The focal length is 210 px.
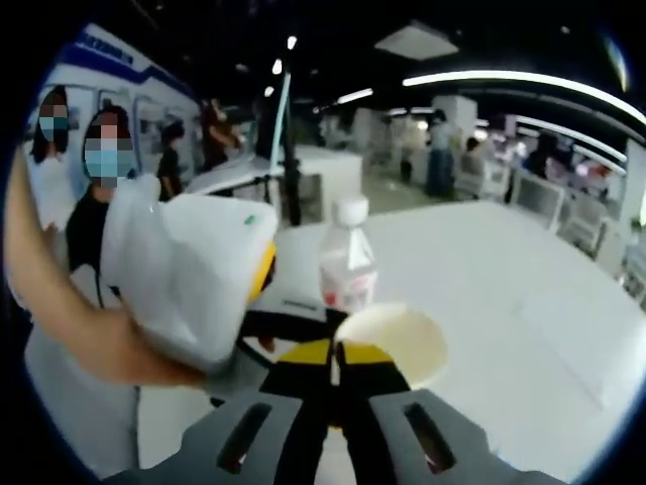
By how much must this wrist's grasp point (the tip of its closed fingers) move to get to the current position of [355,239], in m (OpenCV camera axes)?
(0.008, -0.060, 0.055)

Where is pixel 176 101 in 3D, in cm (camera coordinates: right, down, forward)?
(-275.3, -252.7, 232.6)

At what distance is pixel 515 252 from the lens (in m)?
0.41

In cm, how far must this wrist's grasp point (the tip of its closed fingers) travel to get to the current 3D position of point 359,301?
7.8

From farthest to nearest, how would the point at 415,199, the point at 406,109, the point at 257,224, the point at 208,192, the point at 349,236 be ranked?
the point at 406,109 > the point at 415,199 > the point at 208,192 > the point at 349,236 > the point at 257,224

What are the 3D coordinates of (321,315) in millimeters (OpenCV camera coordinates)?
(-9, 51, 152)

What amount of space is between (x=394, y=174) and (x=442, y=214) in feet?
14.54

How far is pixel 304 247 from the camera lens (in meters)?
0.46

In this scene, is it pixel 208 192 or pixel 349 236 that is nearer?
pixel 349 236

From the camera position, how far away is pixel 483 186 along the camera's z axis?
2074mm

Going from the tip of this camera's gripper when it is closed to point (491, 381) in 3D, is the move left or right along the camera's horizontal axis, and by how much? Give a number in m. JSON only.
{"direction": "right", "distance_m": 0.179}

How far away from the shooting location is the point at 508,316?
0.814ft

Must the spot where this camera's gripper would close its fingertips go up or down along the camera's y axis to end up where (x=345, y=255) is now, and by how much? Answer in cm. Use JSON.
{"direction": "up", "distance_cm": 4.7}

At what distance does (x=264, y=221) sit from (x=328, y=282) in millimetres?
132

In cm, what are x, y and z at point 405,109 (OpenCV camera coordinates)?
(167.9, -319.5, 409.4)

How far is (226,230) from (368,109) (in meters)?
5.43

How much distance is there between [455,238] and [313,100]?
5.02 metres

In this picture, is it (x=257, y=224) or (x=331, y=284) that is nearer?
(x=257, y=224)

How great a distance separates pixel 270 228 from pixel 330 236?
0.393 feet

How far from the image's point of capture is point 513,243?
0.45 m

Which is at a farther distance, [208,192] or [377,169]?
[377,169]

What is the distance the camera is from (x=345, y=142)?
4713 mm

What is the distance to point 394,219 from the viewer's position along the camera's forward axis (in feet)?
1.89

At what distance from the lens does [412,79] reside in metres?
3.46

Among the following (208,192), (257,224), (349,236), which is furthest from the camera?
(208,192)

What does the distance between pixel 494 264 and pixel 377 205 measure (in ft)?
8.26

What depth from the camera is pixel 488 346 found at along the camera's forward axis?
8.40 inches
